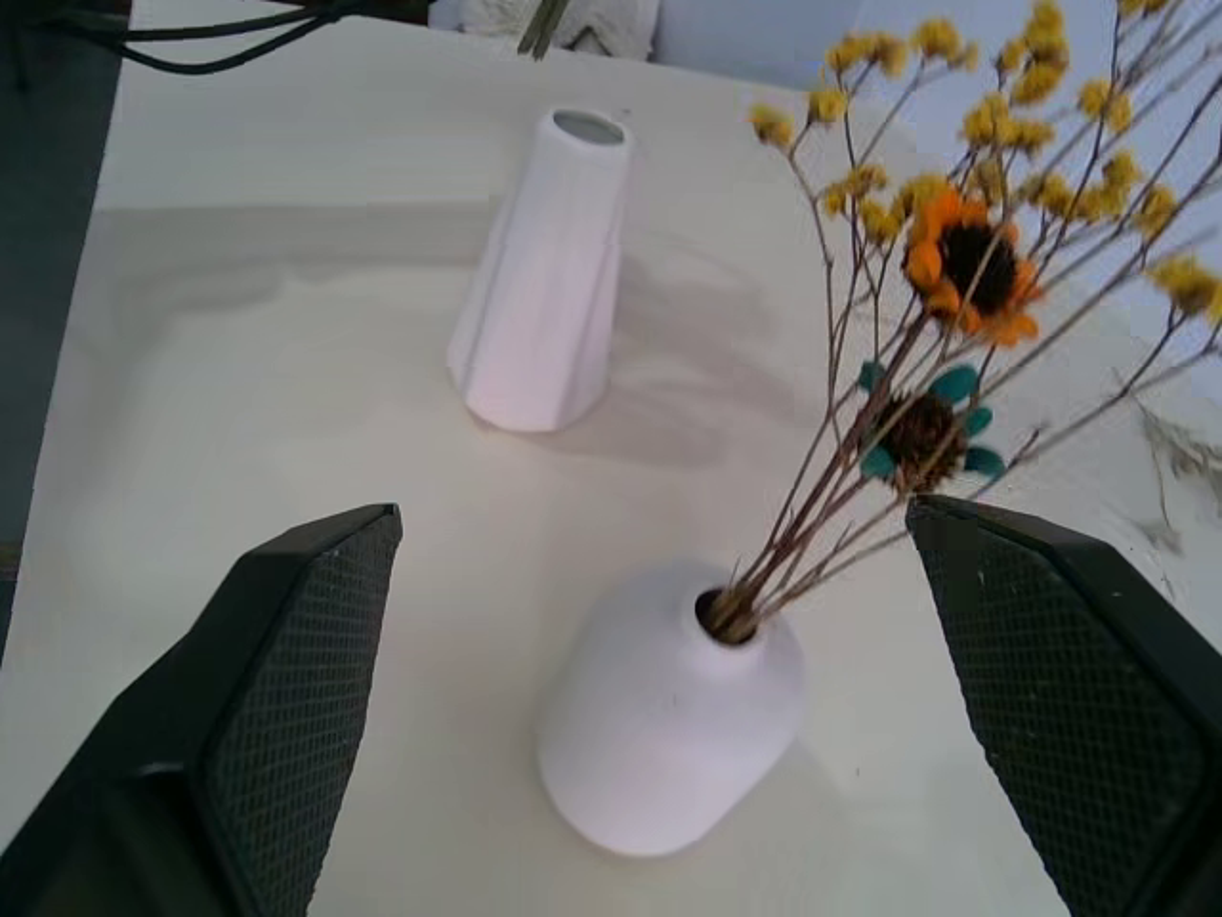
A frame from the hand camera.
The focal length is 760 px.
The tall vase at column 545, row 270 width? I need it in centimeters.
6.3 cm
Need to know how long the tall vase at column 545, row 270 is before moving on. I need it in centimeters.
14.6 cm
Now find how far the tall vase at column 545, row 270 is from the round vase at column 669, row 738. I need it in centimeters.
19.9 cm
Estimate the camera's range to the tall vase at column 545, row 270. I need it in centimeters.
32.4 cm
